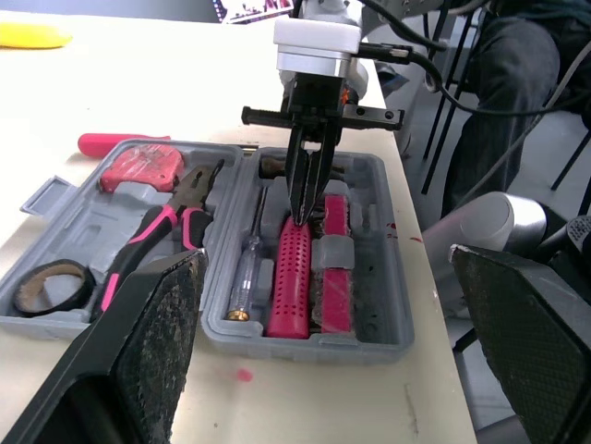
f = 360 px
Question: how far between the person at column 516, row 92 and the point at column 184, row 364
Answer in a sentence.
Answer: The actual distance between the person at column 516, row 92 and the point at column 184, row 364 is close to 99.8 cm.

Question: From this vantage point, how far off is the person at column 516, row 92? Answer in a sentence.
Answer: Looking through the camera, the person at column 516, row 92 is about 85.1 cm away.

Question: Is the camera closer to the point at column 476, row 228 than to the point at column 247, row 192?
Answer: No

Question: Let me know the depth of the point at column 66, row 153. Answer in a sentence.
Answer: The camera sees the point at column 66, row 153 at a depth of 36.7 cm.

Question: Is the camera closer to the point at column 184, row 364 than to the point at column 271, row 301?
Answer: Yes

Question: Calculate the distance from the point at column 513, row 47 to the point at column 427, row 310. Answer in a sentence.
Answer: The 3D distance between the point at column 513, row 47 and the point at column 427, row 310 comes to 94.2 cm.

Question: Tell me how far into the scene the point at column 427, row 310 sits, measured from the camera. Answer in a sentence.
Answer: From the lens, the point at column 427, row 310 is about 22.6 cm away.

